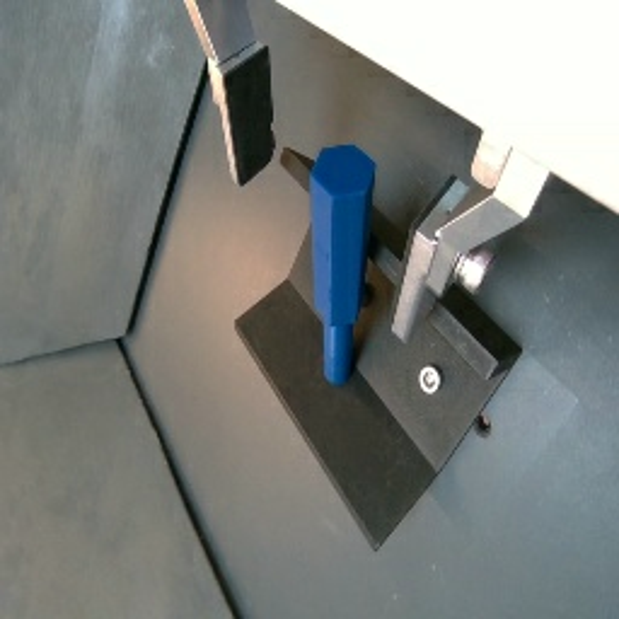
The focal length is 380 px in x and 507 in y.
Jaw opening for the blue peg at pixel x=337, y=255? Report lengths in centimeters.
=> about 2.0 cm
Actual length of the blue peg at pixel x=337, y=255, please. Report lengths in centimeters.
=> about 9.8 cm
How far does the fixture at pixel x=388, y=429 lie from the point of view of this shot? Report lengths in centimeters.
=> about 19.0 cm
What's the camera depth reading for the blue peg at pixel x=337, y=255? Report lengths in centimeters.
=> about 13.8 cm
